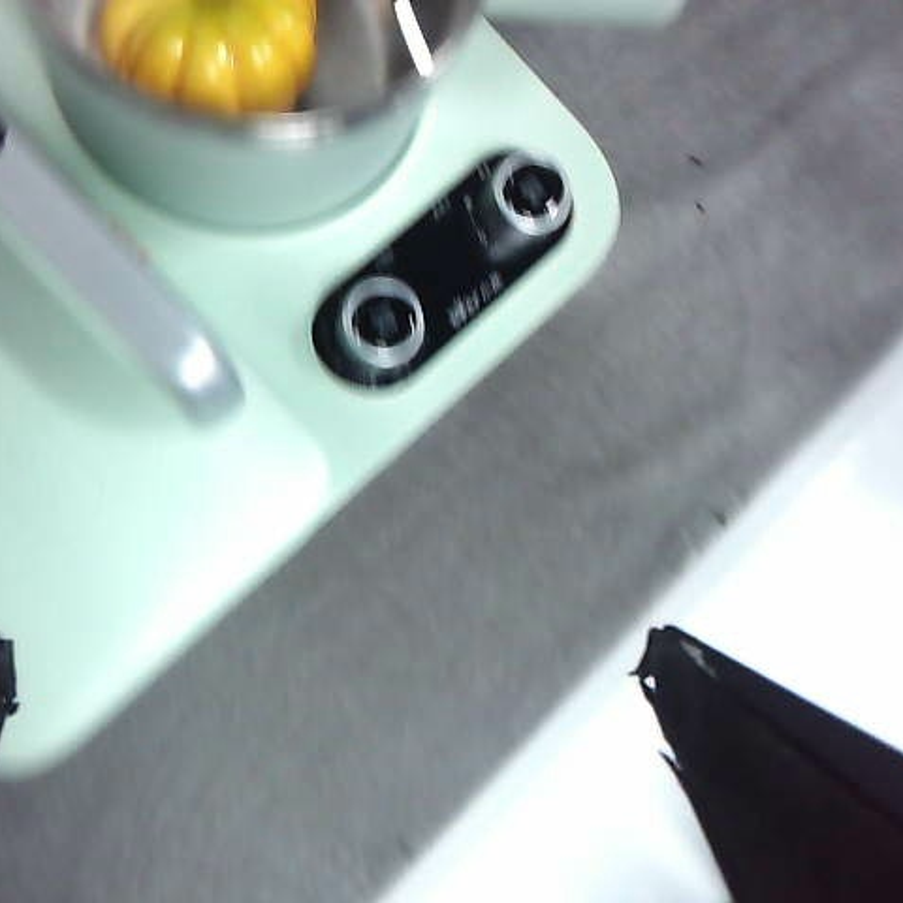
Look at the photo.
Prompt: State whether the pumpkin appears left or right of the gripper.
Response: left

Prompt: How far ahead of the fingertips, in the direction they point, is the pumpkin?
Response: 22.5 cm

